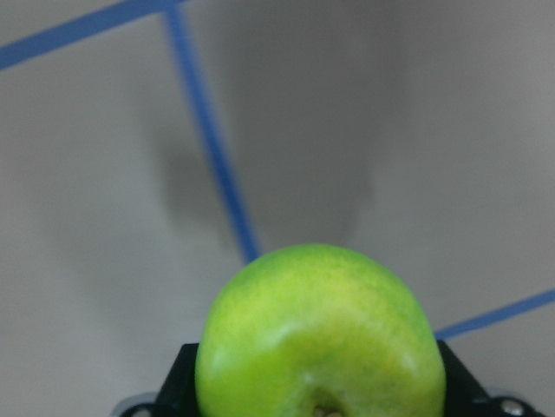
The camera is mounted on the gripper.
In the actual world, point (x=25, y=207) is how far from point (x=336, y=174)?
Options: 4.4 in | 6.7 in
Answer: 6.7 in
At what distance from the camera does point (x=278, y=293) appear?
Options: 2.9 in | 5.1 in | 0.9 in | 1.6 in
Answer: 5.1 in
Compare the depth of point (x=313, y=382) and point (x=25, y=207). Which is farther?
Options: point (x=25, y=207) | point (x=313, y=382)
Answer: point (x=25, y=207)
Report the depth value at point (x=101, y=82).
Options: 8.0 in | 16.3 in
Answer: 8.0 in
